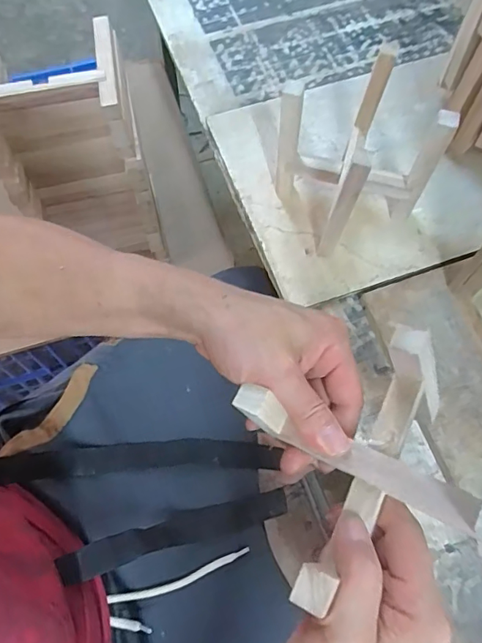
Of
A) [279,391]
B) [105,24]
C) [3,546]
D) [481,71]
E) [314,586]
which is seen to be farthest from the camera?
[105,24]

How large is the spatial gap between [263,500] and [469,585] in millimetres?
196

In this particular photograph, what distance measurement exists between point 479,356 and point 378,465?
26.6cm

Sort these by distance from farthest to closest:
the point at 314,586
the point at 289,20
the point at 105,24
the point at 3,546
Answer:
the point at 289,20, the point at 105,24, the point at 3,546, the point at 314,586

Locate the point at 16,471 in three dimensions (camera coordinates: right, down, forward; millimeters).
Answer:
(-203, 136, 438)

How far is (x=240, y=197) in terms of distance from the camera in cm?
58.9

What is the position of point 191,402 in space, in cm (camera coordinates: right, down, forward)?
(-5.3, 8.6, 51.2)

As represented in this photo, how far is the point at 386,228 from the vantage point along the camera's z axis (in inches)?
21.93

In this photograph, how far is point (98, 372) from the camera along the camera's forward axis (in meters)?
0.515

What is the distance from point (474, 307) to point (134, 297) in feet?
1.169

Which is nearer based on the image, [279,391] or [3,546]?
[279,391]

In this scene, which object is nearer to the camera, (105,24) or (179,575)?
(179,575)

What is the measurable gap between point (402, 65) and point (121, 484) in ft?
2.133

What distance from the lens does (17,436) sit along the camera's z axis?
46.3 centimetres

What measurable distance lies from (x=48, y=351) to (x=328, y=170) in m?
0.550

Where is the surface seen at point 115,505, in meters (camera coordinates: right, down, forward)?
(-0.118, 0.173, 0.457)

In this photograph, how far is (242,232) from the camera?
1.264 metres

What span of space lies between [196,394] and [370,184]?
295 mm

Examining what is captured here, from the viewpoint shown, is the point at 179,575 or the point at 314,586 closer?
the point at 314,586

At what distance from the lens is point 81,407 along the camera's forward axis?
0.498 meters

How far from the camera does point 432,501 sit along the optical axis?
0.261m

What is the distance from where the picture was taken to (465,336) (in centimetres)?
50.2

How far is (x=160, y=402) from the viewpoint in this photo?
51.2 cm
